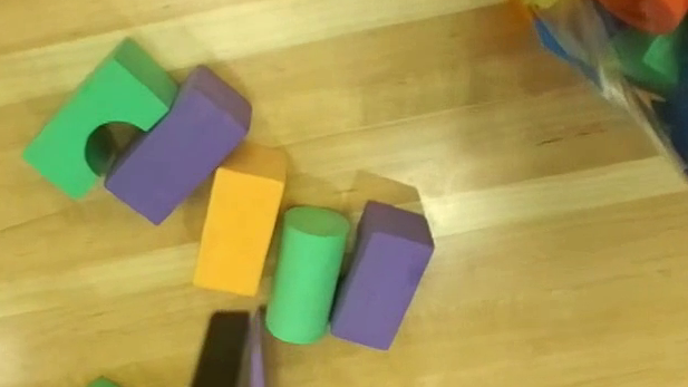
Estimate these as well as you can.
- How much jaw opening does the green cylinder require?
- I'd put it at 1.4 inches.
- How long does the green cylinder measure from end to end?
- That's around 3.2 inches.
- How far back from the lens is the green cylinder?
- Approximately 17.9 inches.
